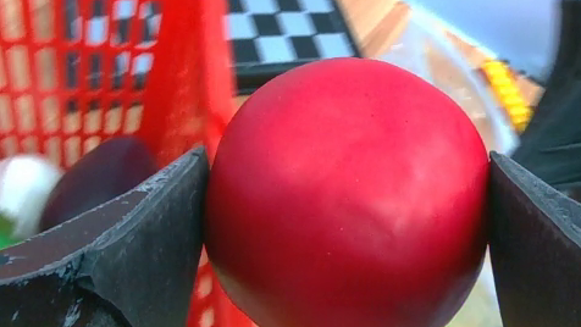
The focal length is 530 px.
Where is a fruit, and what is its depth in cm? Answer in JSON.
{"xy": [348, 206], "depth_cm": 11.0}
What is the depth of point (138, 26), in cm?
35.1
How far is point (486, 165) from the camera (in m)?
0.135
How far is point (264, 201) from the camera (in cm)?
11.5
